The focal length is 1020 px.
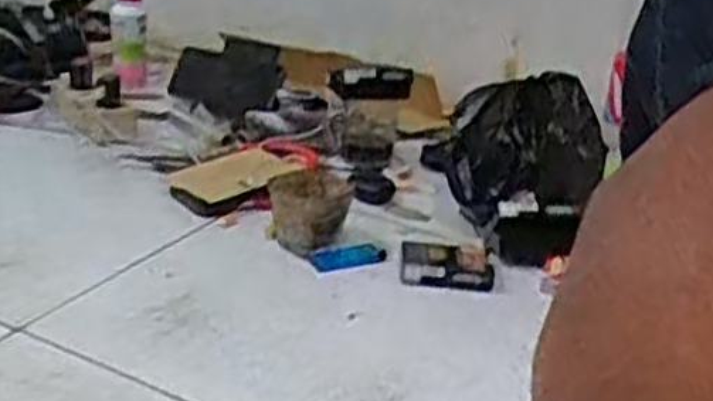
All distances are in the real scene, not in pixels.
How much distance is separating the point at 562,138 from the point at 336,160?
0.911 ft

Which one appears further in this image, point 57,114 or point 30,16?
point 30,16

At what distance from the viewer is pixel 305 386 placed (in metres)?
0.812

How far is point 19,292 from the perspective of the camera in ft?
2.937

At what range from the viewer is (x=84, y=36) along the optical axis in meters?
1.687

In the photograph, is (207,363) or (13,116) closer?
(207,363)

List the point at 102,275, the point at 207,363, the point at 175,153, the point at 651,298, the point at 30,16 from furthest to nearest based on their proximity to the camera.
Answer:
the point at 30,16
the point at 175,153
the point at 102,275
the point at 207,363
the point at 651,298

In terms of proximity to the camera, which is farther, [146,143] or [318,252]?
[146,143]

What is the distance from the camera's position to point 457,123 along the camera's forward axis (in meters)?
1.082

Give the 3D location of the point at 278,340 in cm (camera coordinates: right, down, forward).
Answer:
(-6.8, 12.2, 88.1)

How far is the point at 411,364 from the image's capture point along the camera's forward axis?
85.4 centimetres

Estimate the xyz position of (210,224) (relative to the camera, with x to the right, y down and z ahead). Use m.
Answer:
(-0.158, 0.026, 1.095)

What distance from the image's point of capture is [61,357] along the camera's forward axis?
81.4 cm

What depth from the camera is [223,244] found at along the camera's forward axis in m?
1.068

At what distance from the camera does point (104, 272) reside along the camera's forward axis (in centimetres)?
96.8

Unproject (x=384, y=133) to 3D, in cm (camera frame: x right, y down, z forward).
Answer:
(3.6, -8.6, 132.2)

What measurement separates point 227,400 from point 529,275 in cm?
36.1

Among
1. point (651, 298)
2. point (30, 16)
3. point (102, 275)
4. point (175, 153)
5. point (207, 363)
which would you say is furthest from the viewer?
point (30, 16)

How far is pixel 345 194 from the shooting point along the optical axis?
1058mm

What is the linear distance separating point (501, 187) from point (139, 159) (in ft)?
1.433

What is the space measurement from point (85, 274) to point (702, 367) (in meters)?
0.812

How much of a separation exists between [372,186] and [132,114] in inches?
14.36

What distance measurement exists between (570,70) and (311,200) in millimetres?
331
